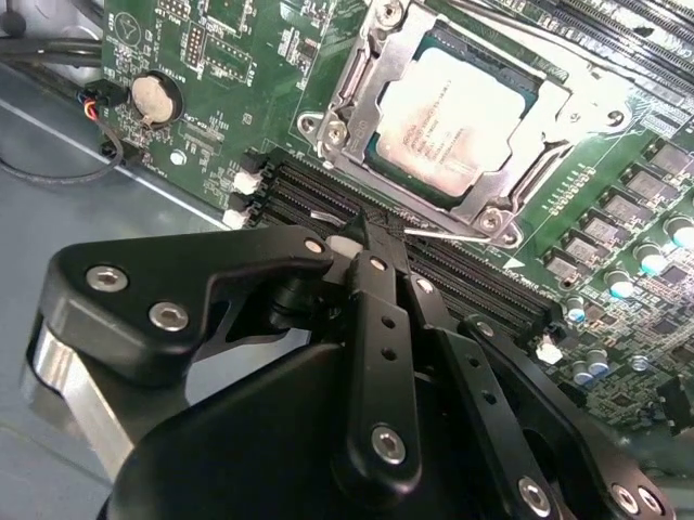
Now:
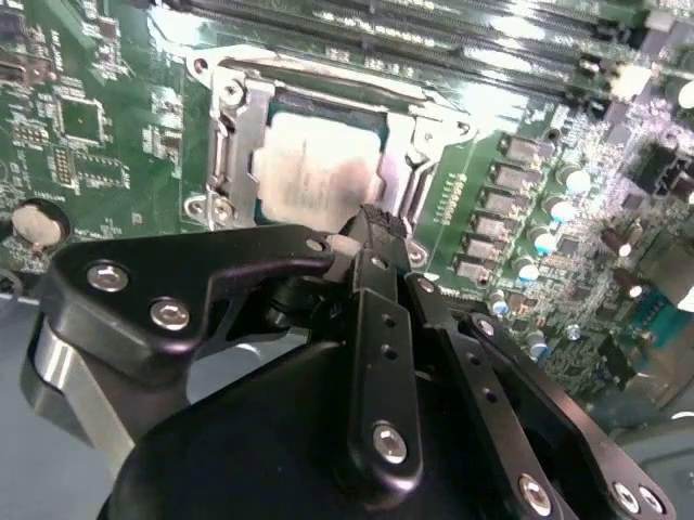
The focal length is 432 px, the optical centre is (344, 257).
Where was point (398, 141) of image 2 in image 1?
[541, 113]
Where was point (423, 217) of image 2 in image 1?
[534, 200]
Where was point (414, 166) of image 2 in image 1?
[548, 144]
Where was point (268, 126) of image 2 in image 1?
[414, 59]
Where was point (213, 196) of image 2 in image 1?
[330, 117]
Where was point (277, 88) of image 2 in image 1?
[437, 21]
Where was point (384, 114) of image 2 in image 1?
[538, 79]
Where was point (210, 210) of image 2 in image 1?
[323, 131]
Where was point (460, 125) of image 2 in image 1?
[614, 114]
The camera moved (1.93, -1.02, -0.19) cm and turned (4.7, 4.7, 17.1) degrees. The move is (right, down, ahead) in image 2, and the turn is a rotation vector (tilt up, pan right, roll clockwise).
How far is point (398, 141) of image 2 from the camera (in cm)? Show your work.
In image 1: (541, 113)
Lens distortion: small
Corrected for the turn = (541, 113) rotated by (-4.7, -4.7, -17.1) degrees = (453, 111)
Parallax in x = 453 - 398 = 55 px
Pixels from centre = 453 - 344 = 109 px
Depth = (focal length · move right - pixels from centre · move ahead) / parallax = (432 · 1.93 - 109 · (-0.19)) / 55 = (833.76 - (-20.71)) / 55 = 854.47 / 55 = 15.5 cm
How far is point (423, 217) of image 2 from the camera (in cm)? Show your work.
In image 1: (534, 200)
Lens distortion: small
Corrected for the turn = (534, 200) rotated by (-4.7, -4.7, -17.1) degrees = (473, 191)
Parallax in x = 473 - 423 = 50 px
Pixels from centre = 473 - 344 = 129 px
Depth = (focal length · move right - pixels from centre · move ahead) / parallax = (432 · 1.93 - 129 · (-0.19)) / 50 = (833.76 - (-24.51)) / 50 = 858.27 / 50 = 17.2 cm
